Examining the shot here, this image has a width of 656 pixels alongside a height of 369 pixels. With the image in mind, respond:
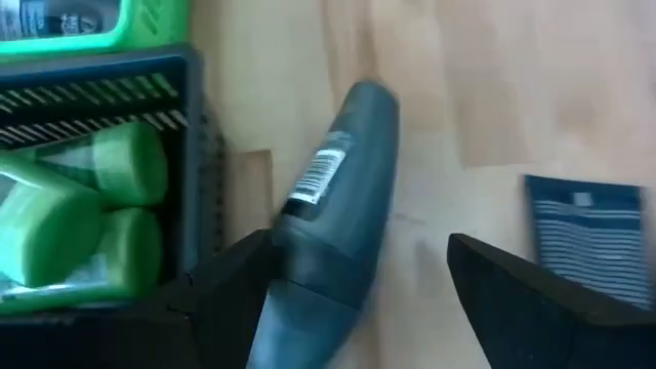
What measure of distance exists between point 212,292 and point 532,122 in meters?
0.143

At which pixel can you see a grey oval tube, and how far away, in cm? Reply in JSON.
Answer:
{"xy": [338, 206], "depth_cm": 11.0}

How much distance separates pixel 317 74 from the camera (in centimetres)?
15.7

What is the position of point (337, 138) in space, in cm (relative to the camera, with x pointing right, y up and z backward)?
(0.3, 1.7, -11.9)

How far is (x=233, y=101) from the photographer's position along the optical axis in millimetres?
160

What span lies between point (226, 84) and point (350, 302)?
118 mm

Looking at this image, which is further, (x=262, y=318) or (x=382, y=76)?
(x=382, y=76)

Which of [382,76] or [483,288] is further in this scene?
[382,76]

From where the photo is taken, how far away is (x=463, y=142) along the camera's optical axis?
0.472 feet

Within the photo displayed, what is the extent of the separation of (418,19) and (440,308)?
130 millimetres

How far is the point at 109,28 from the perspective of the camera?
0.469ft

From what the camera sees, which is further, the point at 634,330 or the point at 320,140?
the point at 320,140

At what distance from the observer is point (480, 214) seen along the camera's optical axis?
0.138 metres

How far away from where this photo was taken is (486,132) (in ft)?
0.471

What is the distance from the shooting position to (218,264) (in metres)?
0.080

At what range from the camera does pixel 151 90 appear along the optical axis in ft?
0.436

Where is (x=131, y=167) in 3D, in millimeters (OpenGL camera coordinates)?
(-81, 8, -134)
